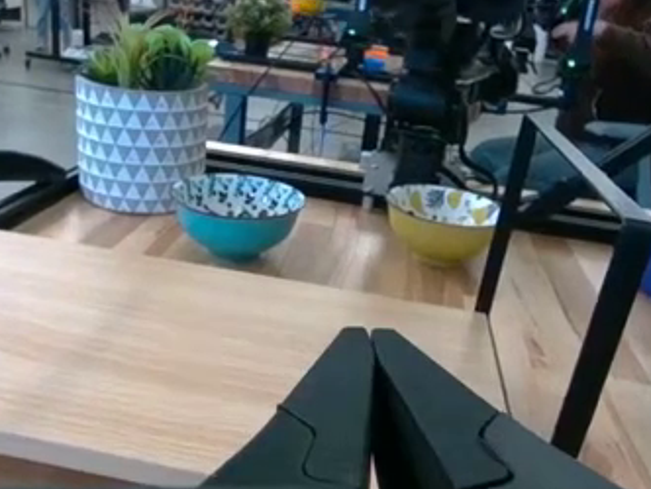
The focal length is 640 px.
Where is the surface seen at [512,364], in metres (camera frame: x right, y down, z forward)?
(0.136, 0.087, 0.463)

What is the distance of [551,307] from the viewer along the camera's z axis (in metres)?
0.566

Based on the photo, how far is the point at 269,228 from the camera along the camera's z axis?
21.95 inches

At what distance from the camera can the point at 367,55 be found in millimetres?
1955

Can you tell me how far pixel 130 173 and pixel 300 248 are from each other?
18.5 centimetres

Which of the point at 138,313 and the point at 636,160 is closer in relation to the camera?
the point at 138,313

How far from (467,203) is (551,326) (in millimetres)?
188

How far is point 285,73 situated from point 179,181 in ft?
4.222

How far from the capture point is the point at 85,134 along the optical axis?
2.072 ft

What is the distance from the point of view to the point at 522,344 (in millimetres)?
494

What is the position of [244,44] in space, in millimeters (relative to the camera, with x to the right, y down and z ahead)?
(-254, -621, 1980)

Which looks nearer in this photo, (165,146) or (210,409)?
(210,409)

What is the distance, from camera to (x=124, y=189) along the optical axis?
2.076 feet

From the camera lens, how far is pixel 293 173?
0.816 m

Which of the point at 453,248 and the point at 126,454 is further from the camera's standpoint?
the point at 453,248

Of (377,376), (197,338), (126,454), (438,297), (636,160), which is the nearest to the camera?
(377,376)

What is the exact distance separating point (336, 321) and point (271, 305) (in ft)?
0.149

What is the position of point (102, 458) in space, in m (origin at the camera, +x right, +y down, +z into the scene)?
(-0.099, 0.095, 0.279)

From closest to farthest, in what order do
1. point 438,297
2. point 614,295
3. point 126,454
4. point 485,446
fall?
point 485,446
point 614,295
point 126,454
point 438,297

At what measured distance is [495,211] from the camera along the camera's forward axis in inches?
25.27

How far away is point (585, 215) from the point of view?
78.2 cm

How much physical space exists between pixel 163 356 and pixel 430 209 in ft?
1.287

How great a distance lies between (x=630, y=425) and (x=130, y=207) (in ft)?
1.582
